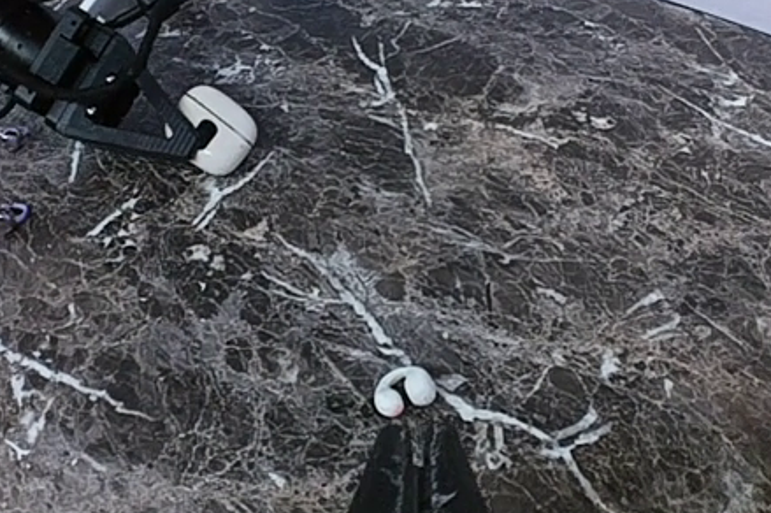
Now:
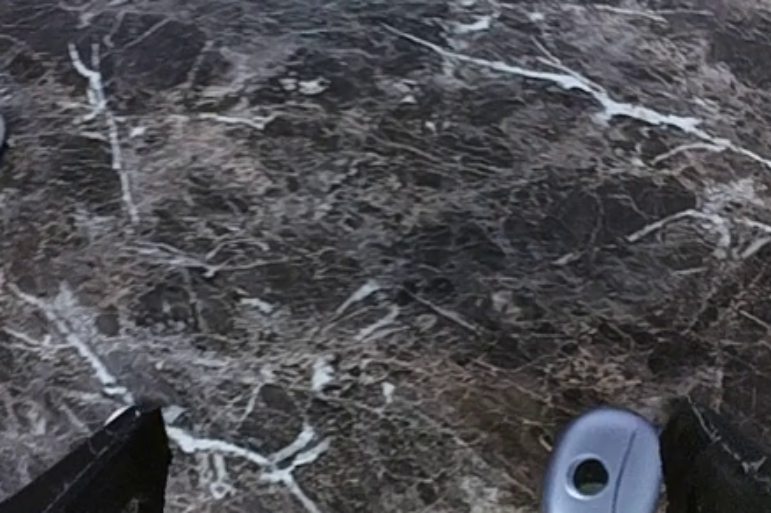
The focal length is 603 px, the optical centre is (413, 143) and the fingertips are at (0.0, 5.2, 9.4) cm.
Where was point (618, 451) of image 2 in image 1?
out of view
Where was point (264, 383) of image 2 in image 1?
[554, 365]
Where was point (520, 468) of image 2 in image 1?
out of view
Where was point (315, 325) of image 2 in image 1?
[606, 321]
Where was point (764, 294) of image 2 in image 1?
out of view
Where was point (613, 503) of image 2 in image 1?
out of view
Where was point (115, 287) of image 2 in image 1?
[402, 256]
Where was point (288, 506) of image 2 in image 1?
[564, 483]
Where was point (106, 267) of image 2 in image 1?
[393, 237]
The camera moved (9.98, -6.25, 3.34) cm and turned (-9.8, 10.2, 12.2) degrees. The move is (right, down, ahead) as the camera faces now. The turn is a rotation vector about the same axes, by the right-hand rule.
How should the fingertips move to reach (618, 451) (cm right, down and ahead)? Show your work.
Match in image 1: out of view, so can't triangulate
Depth by eye ≈ 20.4 cm
Right of the camera ≈ 8.0 cm
Down from the camera ≈ 11.9 cm
From the fingertips = (right, down, depth) − fingertips = (8.0, 11.9, 20.4) − (0.0, 5.2, 9.4) = (8.0, 6.7, 11.0) cm
Between the fingers? no
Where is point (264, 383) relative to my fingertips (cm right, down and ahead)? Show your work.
Match in image 1: (554, 365)
Lens distortion: too large to triangulate
Depth by eye ≈ 25.1 cm
Right of the camera ≈ -6.7 cm
Down from the camera ≈ 10.8 cm
From the fingertips = (right, down, depth) − fingertips = (-6.7, 10.8, 25.1) − (0.0, 5.2, 9.4) = (-6.7, 5.6, 15.7) cm
Between the fingers? no
